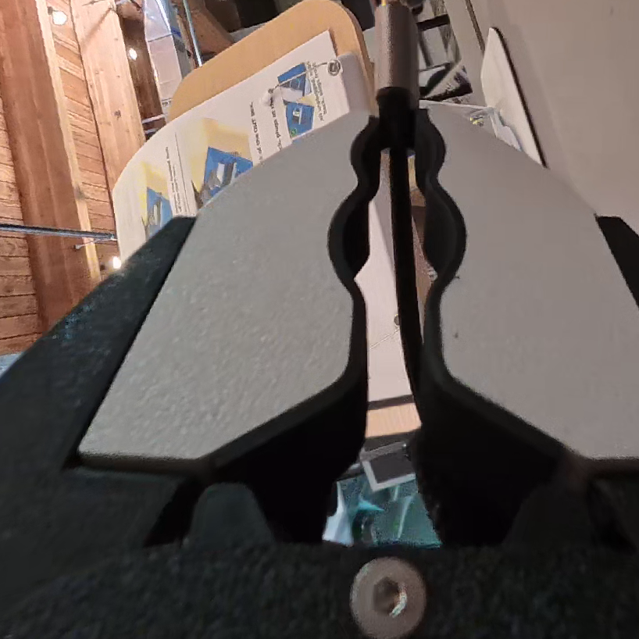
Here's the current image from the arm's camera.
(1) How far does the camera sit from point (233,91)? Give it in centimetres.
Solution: 53.4 centimetres
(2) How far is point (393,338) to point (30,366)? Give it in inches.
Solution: 15.7 inches
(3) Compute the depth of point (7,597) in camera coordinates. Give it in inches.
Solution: 2.5 inches
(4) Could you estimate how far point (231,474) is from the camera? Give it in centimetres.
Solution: 7.0 centimetres
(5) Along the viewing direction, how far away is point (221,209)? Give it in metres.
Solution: 0.097 metres
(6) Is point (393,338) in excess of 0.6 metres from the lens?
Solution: No
